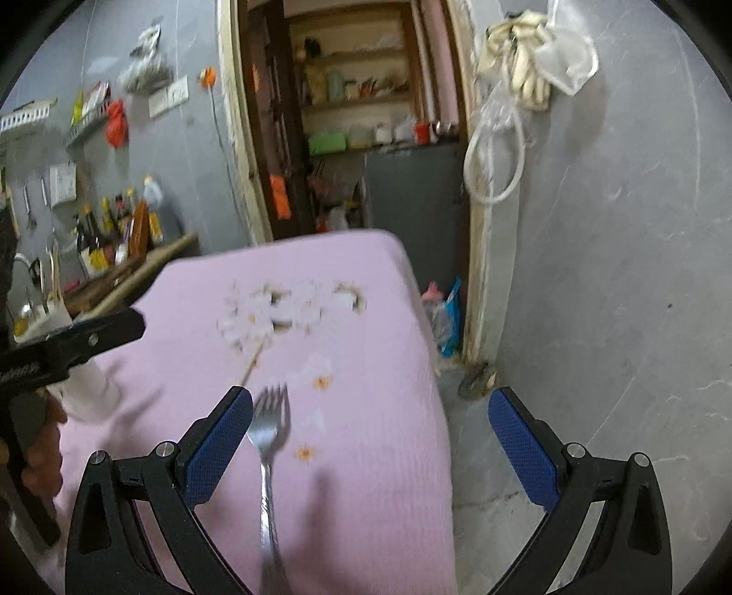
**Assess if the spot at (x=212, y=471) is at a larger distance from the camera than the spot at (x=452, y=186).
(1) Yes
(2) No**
(2) No

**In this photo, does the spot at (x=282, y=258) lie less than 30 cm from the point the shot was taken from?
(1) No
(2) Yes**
(1) No

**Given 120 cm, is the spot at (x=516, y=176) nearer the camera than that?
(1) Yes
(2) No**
(1) Yes

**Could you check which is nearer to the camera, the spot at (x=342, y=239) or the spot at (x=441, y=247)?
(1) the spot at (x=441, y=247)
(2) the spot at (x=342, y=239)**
(2) the spot at (x=342, y=239)

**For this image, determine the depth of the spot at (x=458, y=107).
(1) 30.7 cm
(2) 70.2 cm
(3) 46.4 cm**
(2) 70.2 cm

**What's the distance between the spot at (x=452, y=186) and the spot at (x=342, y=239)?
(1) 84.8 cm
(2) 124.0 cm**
(1) 84.8 cm

